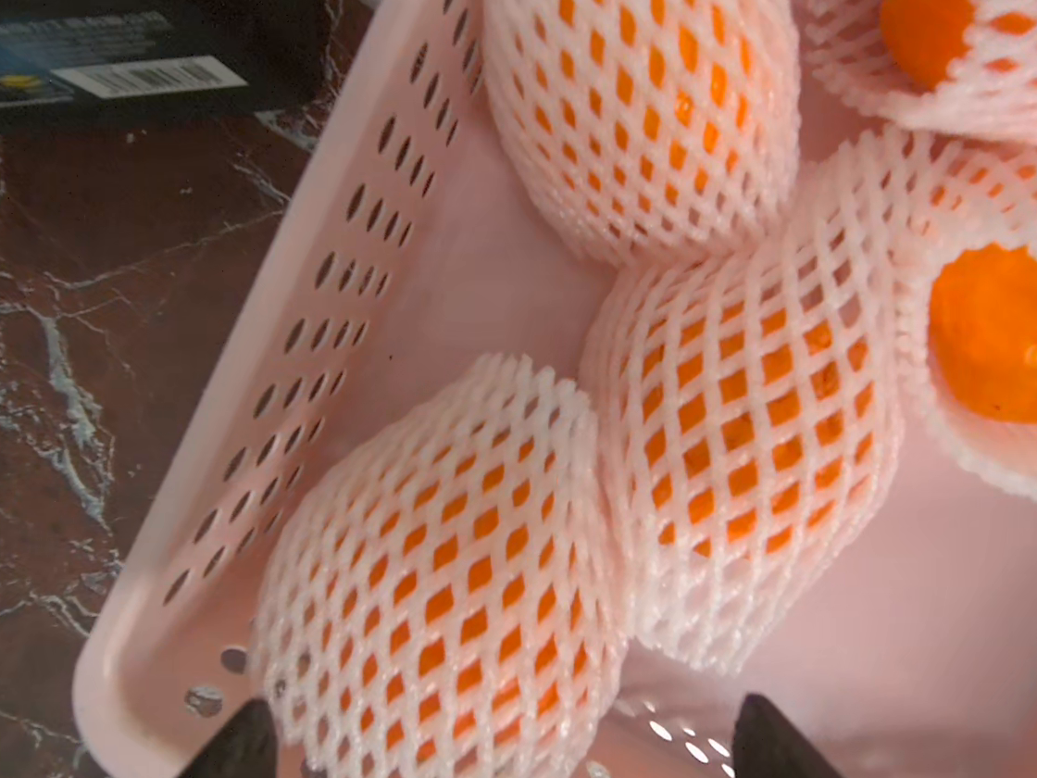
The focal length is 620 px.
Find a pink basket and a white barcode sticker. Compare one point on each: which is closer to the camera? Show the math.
Pink basket: pixel (970, 667), depth ~ 19.7 cm
White barcode sticker: pixel (193, 73), depth ~ 15.7 cm
Depths: 15.7 < 19.7
Closer to the camera: white barcode sticker
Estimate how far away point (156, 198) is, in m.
0.202
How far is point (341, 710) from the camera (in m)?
0.125
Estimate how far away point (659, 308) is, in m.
0.142
